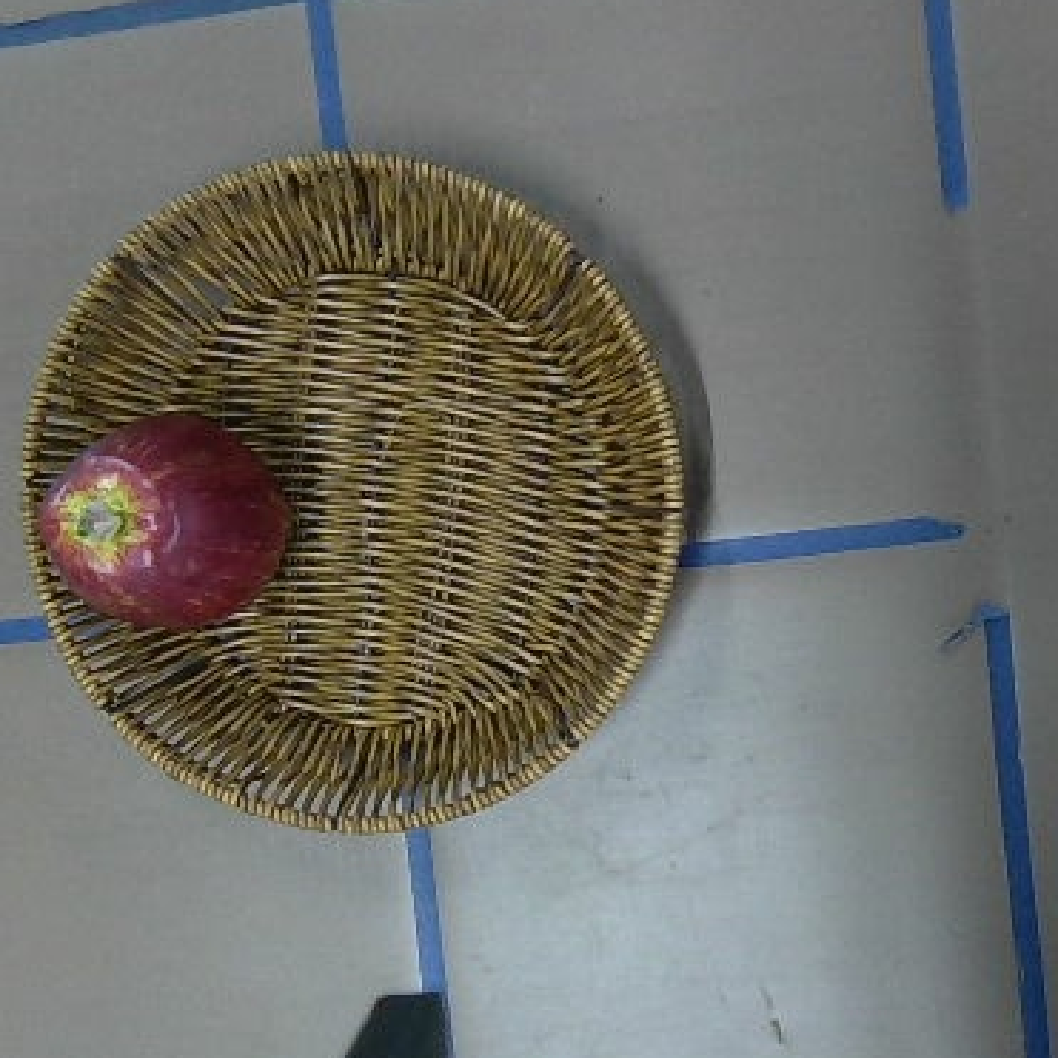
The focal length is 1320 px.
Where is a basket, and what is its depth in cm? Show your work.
Pixel: (443, 383)
Edge pixels: (353, 155), (353, 831)
Size in pixels = 831 - 155 = 676 px
Physical size ≈ 25.0 cm
Distance from the camera = focal length * physical size / size in pixels = 1320 * 25.0 / 676 = 48.8 cm
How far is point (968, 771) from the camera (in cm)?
51.7
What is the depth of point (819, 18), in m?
0.508
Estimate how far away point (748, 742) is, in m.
0.523
